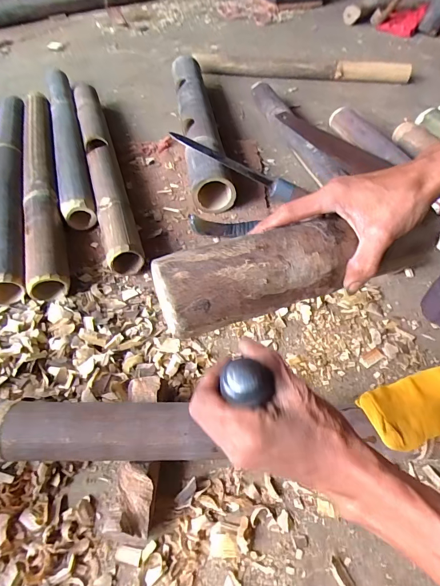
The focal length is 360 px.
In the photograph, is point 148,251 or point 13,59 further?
point 13,59

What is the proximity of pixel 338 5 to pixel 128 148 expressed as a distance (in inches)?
42.80

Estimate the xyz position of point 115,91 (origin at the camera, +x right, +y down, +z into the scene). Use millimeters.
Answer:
(-293, -562, 1004)

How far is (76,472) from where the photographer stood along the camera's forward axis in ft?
1.350

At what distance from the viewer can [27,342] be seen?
482mm

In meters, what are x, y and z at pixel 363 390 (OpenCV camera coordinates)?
(0.191, 0.130, 0.480)

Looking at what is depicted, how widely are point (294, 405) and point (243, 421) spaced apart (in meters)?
0.036

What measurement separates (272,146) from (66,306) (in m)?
0.570

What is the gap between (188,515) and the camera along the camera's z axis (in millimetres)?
385

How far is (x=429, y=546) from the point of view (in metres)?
0.200

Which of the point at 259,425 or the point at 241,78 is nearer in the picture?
the point at 259,425

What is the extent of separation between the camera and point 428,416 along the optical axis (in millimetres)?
369

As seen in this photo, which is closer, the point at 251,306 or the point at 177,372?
the point at 251,306

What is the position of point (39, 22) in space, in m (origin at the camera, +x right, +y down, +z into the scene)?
(-0.710, -1.062, 1.412)

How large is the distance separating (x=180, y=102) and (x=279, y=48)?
62.0 centimetres

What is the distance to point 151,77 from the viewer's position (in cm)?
113.4

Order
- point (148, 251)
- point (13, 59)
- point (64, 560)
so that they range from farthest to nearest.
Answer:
point (13, 59), point (148, 251), point (64, 560)

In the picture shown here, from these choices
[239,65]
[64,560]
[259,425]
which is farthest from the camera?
[239,65]

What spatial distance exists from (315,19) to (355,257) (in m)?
1.410

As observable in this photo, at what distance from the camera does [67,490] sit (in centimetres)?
40.0

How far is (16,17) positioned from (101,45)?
0.482 m

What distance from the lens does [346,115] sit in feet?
2.598

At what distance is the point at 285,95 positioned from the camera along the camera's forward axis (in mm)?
977
